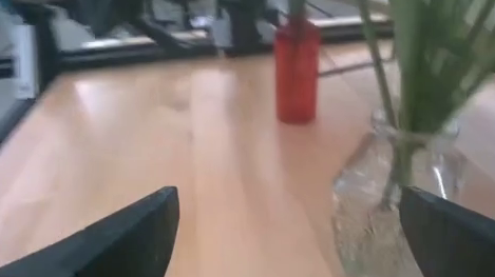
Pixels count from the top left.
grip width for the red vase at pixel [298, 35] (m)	0.049
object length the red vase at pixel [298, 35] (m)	0.123
